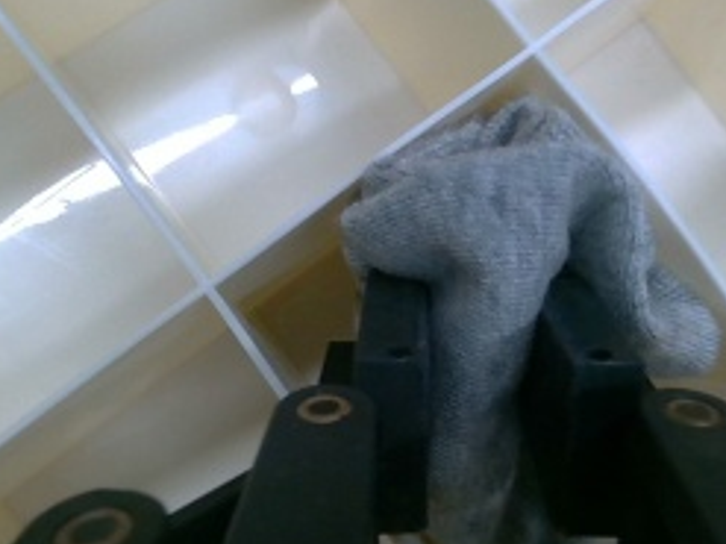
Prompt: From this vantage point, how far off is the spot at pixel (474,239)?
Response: 7.6 cm

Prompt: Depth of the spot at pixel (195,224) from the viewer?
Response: 13.0 cm

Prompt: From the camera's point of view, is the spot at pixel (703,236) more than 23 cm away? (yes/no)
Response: no

